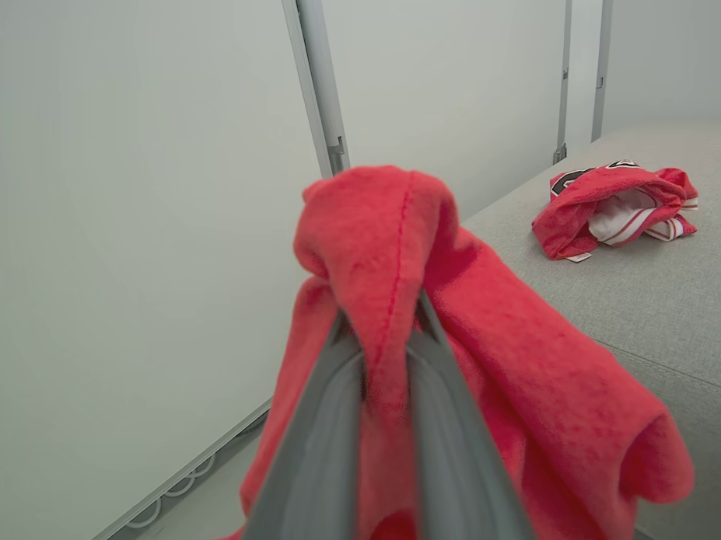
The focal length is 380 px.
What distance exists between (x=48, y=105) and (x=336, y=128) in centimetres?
42.1

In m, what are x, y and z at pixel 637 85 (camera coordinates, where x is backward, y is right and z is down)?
(-1.153, 0.914, -0.615)

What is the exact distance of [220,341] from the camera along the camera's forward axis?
656mm

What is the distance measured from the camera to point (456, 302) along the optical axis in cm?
10.3

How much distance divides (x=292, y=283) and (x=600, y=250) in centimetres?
50.9

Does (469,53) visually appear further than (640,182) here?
Yes

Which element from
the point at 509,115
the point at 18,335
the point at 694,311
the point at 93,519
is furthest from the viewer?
the point at 509,115

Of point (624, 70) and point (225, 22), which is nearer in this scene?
point (225, 22)

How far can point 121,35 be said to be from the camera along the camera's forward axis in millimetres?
463

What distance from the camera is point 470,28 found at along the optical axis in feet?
2.886

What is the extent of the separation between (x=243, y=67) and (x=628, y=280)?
0.593m

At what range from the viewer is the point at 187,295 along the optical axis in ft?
1.968

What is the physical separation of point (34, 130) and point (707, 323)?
734mm

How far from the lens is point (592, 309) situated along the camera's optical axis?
399 millimetres

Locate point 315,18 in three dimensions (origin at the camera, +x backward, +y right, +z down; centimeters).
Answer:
(-62.4, -7.6, -42.0)

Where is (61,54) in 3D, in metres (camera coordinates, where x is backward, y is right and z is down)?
(-0.432, -0.335, -0.243)

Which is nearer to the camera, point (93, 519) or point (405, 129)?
point (93, 519)

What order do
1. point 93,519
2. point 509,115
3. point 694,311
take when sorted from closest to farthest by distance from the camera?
1. point 694,311
2. point 93,519
3. point 509,115

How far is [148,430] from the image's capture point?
609mm

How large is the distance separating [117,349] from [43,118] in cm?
30.3

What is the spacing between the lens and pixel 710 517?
1.061ft

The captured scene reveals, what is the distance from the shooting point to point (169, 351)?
0.602m

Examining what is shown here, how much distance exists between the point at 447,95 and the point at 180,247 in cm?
68.9
